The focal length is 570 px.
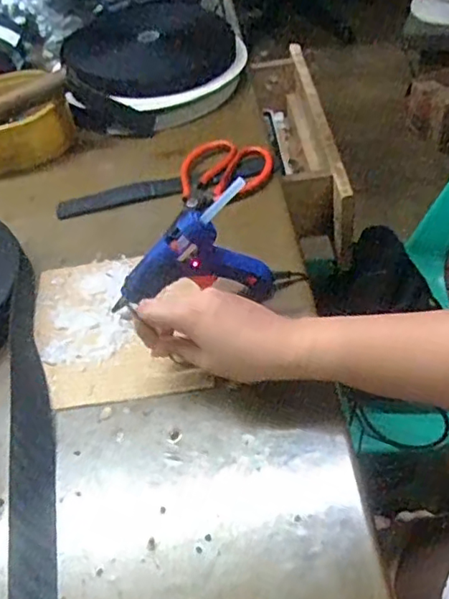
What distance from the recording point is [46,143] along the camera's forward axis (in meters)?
0.706

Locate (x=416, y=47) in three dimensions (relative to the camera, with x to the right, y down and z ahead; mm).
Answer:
(687, -884, 2112)

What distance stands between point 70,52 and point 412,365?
1.982ft

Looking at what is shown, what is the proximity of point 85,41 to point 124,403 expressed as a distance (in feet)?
1.685

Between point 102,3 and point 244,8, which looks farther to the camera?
point 244,8

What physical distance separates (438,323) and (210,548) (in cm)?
22.4

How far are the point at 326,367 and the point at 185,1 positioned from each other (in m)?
0.659

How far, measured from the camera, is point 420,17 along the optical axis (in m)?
1.914

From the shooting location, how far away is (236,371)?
1.388 ft

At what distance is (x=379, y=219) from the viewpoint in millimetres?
1935

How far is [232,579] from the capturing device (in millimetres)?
357

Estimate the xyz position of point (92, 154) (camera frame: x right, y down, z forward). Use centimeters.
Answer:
(-15.5, -16.7, 71.7)

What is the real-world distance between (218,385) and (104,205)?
0.281 metres

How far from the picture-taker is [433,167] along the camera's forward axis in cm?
175.7

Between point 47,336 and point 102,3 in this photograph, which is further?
point 102,3

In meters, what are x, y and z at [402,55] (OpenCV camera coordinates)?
(0.661, -0.885, 2.185)

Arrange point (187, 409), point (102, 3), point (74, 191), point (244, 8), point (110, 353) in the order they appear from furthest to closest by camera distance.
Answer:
point (244, 8) → point (102, 3) → point (74, 191) → point (110, 353) → point (187, 409)

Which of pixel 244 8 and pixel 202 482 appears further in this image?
pixel 244 8

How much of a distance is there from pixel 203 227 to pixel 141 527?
0.781 feet

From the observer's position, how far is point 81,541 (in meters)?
0.389

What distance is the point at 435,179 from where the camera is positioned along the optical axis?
1.786 m

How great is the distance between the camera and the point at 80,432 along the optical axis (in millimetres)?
455

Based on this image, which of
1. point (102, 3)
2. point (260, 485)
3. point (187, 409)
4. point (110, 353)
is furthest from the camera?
point (102, 3)
